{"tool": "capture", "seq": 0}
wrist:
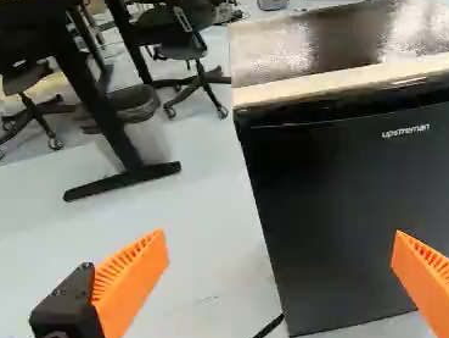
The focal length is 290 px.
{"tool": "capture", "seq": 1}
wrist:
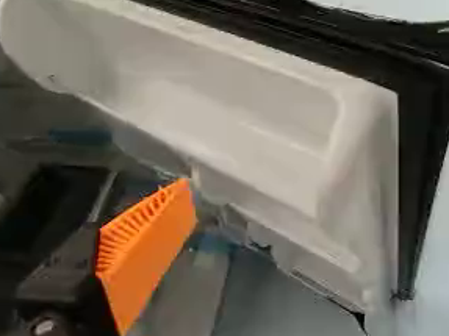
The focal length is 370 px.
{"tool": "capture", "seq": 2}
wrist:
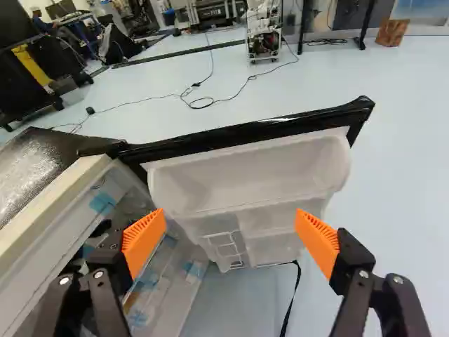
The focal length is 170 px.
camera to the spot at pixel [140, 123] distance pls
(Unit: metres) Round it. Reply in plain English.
That's 2.1 metres.
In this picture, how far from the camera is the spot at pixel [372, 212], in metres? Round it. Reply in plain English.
About 1.0 metres.
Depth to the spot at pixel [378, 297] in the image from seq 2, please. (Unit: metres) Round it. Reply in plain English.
Around 0.1 metres.
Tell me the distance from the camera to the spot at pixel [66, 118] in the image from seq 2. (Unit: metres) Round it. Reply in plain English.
Looks like 2.6 metres.
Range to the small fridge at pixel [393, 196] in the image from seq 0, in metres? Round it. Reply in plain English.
The depth is 0.5 metres.
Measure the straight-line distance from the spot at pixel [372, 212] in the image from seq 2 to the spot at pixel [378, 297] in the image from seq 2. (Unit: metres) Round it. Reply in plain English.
Around 1.2 metres.
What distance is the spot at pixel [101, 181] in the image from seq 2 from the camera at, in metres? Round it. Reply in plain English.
It's about 0.4 metres away.
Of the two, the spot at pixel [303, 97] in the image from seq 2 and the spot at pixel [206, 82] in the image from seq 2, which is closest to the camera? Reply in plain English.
The spot at pixel [303, 97] in the image from seq 2, it seems.
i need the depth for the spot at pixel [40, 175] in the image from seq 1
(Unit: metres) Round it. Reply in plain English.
0.8 metres or so.
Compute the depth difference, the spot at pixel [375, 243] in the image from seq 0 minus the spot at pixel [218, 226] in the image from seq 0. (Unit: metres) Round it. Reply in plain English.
Roughly -0.7 metres.
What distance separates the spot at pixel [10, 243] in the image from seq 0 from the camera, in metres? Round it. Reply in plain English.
1.5 metres from the camera.
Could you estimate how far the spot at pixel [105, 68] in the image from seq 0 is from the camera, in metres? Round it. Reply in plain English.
2.8 metres from the camera.
